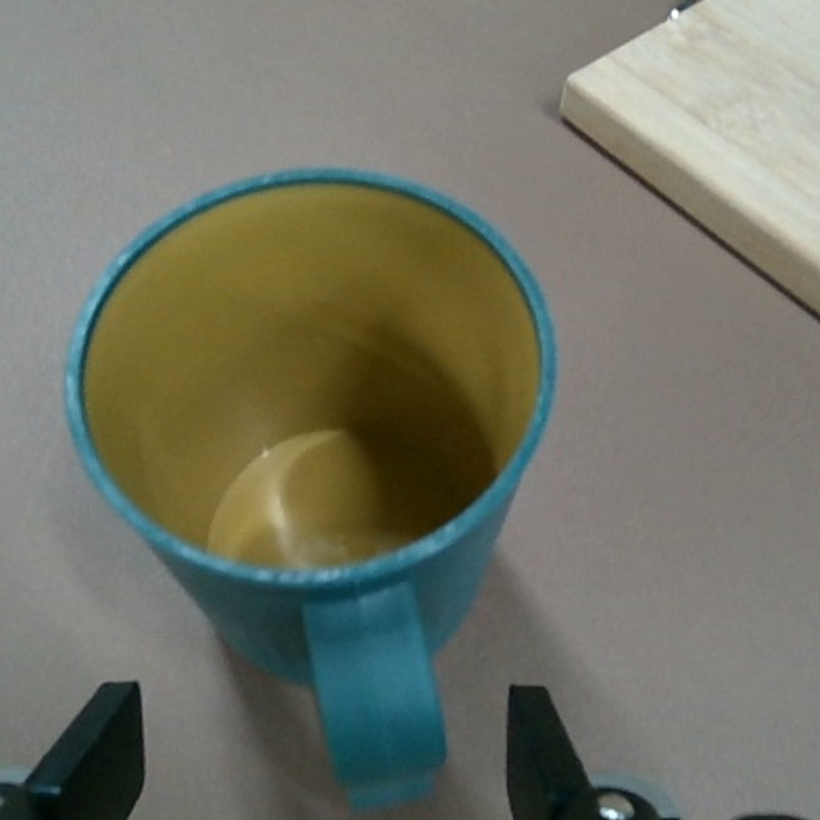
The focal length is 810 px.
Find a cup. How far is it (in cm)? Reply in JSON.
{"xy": [309, 370], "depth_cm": 21.4}
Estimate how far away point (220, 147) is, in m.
0.301
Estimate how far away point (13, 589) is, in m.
0.219
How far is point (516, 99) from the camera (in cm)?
31.0
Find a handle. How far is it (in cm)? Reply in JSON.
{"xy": [374, 681], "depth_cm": 12.4}
